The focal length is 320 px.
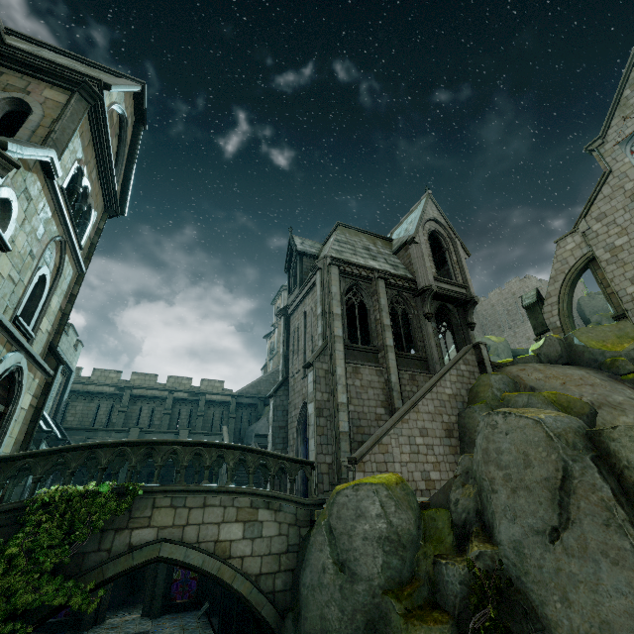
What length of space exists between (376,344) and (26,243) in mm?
15298

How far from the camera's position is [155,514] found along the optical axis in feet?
27.5

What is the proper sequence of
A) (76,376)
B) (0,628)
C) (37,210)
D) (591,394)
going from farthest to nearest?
(76,376) → (591,394) → (37,210) → (0,628)

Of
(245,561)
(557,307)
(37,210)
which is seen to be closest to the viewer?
(245,561)

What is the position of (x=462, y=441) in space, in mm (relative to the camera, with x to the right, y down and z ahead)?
(6445, 5521, 14078)

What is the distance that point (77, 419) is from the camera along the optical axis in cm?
2586

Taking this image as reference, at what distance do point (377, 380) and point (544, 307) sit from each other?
1424cm

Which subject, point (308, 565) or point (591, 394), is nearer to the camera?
point (308, 565)

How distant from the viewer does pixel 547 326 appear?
2147cm

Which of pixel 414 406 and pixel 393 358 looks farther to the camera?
pixel 393 358

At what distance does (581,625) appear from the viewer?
545cm

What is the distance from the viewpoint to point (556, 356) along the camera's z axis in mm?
16625

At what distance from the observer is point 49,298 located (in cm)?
1127

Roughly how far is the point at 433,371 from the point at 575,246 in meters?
13.0

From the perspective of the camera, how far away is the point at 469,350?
56.4 ft

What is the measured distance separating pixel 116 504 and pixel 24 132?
36.0ft

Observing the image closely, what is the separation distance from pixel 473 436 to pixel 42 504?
48.0 ft

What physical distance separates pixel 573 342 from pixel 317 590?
57.8 feet

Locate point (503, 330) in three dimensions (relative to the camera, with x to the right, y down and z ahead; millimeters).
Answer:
(29748, 2130, 50500)

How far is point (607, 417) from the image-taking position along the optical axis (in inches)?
454

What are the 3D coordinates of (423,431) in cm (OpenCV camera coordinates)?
(459, 493, 1366)

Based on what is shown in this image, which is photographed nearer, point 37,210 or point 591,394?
point 37,210

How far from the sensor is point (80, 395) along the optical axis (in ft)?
87.3
